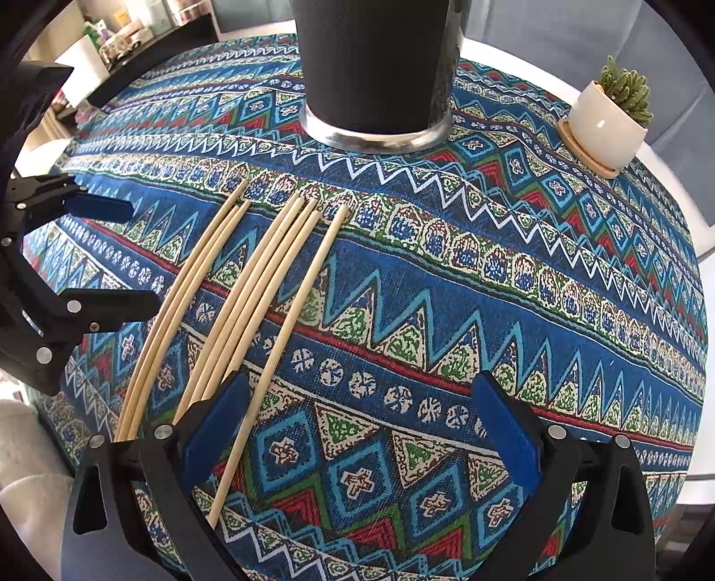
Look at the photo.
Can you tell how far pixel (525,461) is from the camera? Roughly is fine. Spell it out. six centimetres
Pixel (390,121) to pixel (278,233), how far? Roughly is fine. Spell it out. ten centimetres
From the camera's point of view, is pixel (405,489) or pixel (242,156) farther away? pixel (242,156)
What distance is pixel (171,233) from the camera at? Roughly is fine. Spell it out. fourteen centimetres
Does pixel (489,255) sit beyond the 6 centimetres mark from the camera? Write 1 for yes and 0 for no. 1
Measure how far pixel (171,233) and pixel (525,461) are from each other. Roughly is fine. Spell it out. twenty-one centimetres
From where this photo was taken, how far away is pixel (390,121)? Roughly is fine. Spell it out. fourteen centimetres
